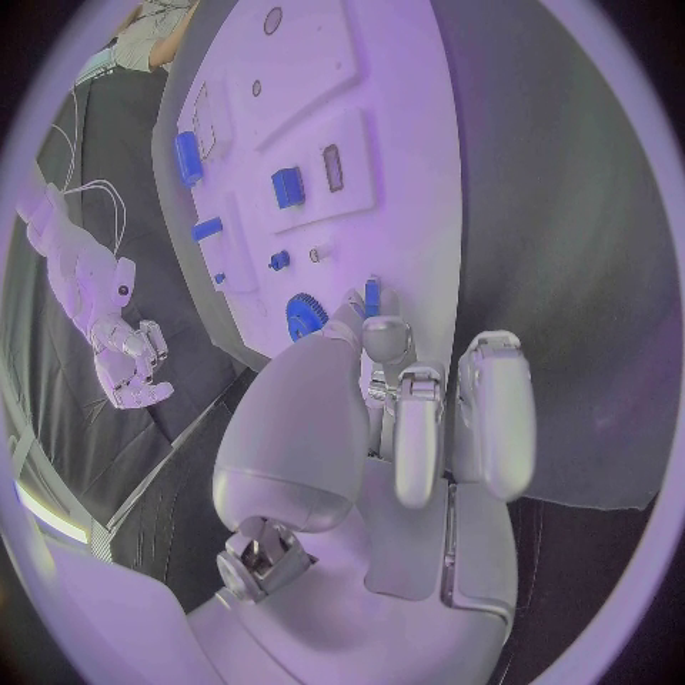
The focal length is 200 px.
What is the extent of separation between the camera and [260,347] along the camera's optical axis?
1.166 feet

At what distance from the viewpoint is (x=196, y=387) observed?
1.02m

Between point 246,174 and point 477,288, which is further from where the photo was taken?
point 246,174

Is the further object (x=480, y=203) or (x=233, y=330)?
(x=233, y=330)

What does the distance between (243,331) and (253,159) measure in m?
0.30

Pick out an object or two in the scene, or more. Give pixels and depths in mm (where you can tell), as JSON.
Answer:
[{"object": "gear", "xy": [304, 318], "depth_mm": 194}, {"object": "small blue peg", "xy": [371, 298]}]

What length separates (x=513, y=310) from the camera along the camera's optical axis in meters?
0.10

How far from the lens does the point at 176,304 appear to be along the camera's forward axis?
802mm

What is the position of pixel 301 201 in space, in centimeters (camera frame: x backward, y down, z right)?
(-12.7, -8.6, -3.3)

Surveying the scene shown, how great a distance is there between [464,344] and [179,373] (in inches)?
52.59

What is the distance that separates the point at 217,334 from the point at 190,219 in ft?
1.08

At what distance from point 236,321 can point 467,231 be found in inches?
16.41

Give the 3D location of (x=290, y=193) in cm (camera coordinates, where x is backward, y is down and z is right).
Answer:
(-11.8, -8.7, -3.9)

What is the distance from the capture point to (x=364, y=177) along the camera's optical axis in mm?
99

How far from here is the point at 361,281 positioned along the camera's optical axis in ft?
0.49

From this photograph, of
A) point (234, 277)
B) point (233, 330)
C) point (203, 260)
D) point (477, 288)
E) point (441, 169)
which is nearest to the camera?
point (441, 169)

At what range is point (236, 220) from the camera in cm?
19.1

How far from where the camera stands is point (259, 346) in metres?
0.36
